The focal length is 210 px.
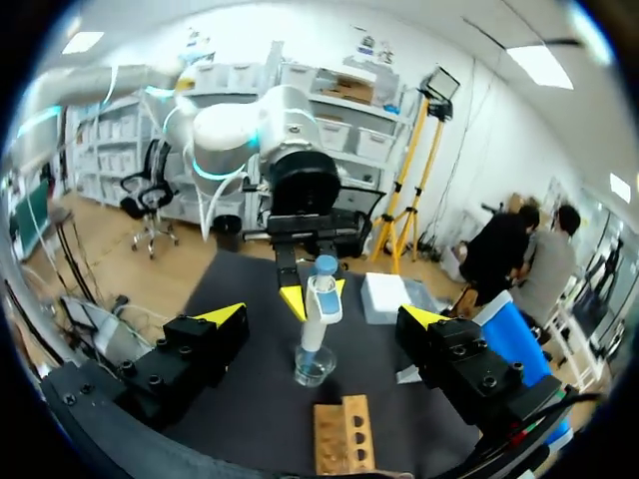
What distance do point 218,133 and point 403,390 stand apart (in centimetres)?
57.0

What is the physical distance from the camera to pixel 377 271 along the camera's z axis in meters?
1.965

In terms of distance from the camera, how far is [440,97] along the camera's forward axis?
114.9 centimetres

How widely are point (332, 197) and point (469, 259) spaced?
5.284ft

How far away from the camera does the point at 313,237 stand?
23.5cm

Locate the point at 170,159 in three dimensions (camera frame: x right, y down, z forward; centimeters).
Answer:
(-145.4, -70.3, 151.9)

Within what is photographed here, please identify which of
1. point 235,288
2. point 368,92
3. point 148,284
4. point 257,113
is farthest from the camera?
point 368,92

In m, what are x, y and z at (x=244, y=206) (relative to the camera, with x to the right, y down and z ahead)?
(-0.753, -0.258, 1.890)

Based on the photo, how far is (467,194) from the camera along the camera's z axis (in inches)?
85.08

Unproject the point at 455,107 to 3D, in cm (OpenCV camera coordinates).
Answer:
(145.5, -138.7, 167.2)

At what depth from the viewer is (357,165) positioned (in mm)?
1973

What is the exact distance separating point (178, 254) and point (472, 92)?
3.493m

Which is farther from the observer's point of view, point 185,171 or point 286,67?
point 185,171

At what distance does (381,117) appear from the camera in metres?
1.754

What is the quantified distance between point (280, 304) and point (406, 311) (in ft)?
1.429

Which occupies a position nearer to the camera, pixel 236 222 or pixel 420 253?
pixel 236 222

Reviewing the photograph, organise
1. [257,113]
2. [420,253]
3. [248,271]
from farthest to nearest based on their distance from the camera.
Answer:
[420,253] → [248,271] → [257,113]

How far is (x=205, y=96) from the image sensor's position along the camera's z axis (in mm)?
1602

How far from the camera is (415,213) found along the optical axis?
1824mm

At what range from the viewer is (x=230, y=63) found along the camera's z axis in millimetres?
1173

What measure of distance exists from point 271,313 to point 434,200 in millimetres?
2331

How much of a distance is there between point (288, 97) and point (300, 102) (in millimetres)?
22
